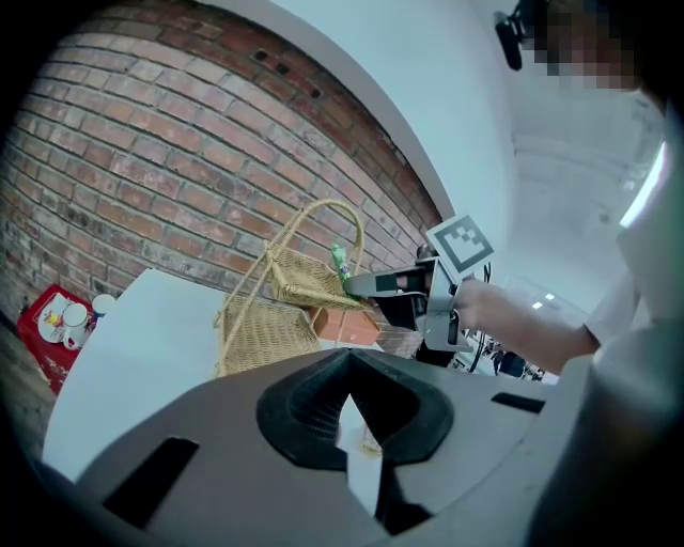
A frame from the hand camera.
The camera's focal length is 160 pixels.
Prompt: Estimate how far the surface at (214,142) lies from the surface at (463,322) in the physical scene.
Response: ~59.0 cm.

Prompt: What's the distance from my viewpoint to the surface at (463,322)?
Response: ~16.8 cm.

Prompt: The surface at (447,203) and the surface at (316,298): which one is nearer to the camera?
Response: The surface at (316,298).

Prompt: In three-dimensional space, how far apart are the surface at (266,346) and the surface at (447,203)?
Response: ~82.0 cm.

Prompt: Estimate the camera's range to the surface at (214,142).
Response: ~25.7 cm.

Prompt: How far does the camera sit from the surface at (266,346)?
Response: ~30.9 cm.

